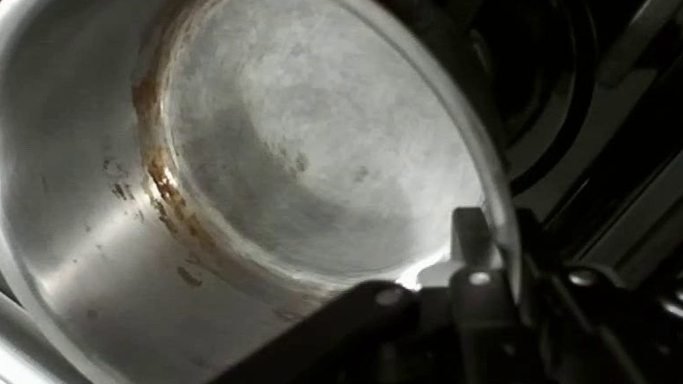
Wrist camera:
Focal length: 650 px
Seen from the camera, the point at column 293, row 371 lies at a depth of 100 mm.
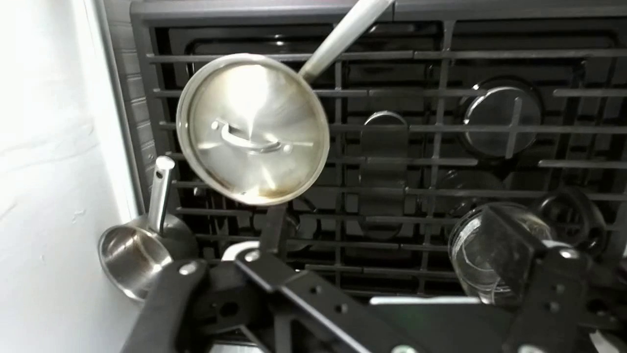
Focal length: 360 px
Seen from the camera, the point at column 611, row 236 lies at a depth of 550 mm.
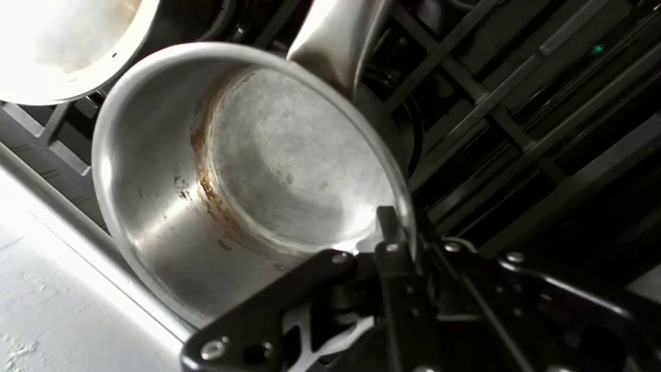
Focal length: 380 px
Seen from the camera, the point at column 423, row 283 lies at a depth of 101 mm.
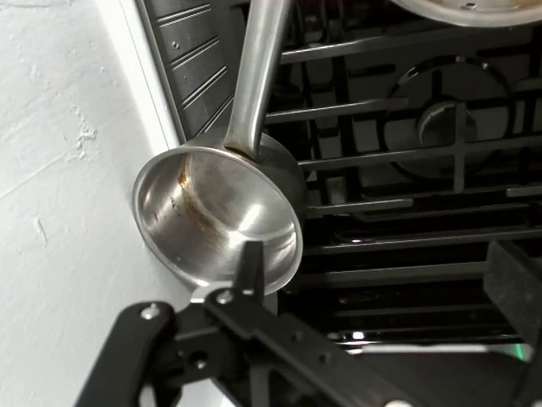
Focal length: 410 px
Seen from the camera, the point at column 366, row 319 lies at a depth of 494 mm.
